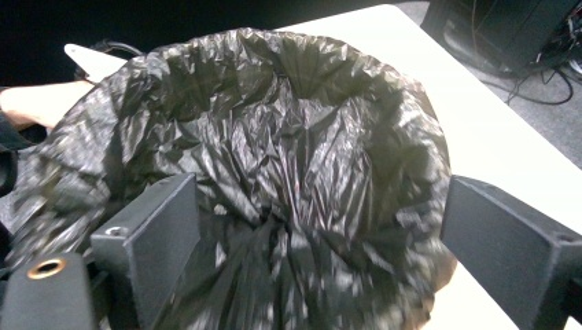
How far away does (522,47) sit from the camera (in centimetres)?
140.7

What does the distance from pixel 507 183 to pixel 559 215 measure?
2.51 inches

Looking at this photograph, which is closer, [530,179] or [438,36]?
[530,179]

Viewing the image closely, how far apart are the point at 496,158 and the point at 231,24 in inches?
44.20

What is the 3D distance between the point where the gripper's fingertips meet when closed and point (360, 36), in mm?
534

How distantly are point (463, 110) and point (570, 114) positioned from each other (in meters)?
1.503

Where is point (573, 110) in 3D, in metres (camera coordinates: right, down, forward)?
(1.398, -0.267, 1.469)

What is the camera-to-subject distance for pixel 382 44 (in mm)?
533

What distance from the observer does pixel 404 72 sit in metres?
0.491

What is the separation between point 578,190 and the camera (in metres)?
0.380

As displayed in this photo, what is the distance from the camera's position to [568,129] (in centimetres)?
139.6

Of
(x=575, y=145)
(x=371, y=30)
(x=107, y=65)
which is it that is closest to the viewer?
(x=107, y=65)

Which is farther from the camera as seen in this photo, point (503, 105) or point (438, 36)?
point (438, 36)

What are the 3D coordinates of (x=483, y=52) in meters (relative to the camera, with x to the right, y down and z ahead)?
(1.018, -0.588, 1.559)

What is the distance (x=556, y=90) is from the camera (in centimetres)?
154.7

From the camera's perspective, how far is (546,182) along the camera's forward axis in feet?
1.265

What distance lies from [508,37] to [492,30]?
82 millimetres

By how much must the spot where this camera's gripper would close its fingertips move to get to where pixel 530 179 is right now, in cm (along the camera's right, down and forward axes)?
(30.5, 1.3, 27.4)

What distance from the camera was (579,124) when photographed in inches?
55.72

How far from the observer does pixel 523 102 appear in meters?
1.499

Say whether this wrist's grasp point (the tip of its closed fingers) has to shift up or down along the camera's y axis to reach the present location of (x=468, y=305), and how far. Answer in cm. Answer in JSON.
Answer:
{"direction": "down", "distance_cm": 13.8}

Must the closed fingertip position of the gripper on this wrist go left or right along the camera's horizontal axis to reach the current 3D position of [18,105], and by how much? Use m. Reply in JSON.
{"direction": "left", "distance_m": 0.304}

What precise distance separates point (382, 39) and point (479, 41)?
133.0cm

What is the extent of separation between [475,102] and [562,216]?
19.4cm

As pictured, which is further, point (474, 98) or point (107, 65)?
point (474, 98)

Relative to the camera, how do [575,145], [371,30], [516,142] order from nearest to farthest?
[516,142] → [371,30] → [575,145]

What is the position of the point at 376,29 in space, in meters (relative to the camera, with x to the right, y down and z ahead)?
(0.168, -0.264, 0.580)
